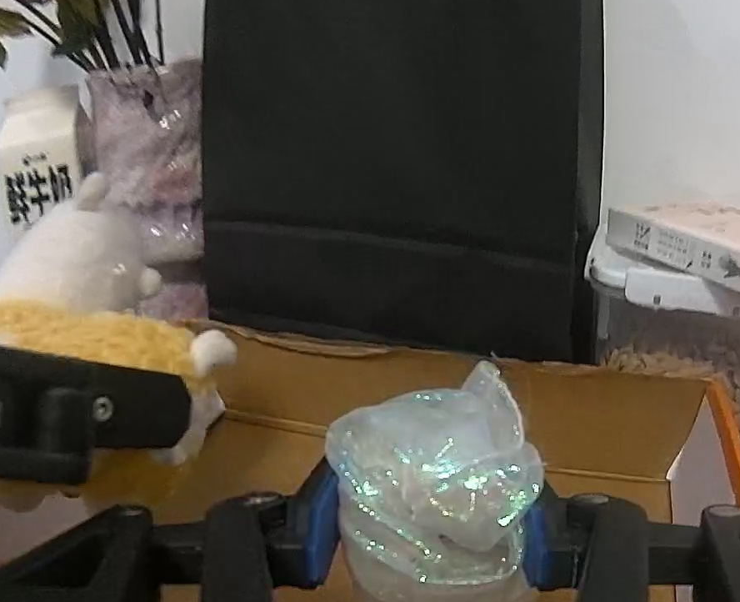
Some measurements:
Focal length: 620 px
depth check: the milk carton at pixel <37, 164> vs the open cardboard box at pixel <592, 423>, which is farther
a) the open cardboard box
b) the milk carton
b
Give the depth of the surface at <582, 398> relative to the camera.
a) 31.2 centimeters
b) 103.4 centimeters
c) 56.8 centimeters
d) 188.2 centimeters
a
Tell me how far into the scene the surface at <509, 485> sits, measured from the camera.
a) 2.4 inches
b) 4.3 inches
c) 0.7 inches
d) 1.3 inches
b
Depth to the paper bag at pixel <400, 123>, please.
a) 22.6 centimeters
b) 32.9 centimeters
b
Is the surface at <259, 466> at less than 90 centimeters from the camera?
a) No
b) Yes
b
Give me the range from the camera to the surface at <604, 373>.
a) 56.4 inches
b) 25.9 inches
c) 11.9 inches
c
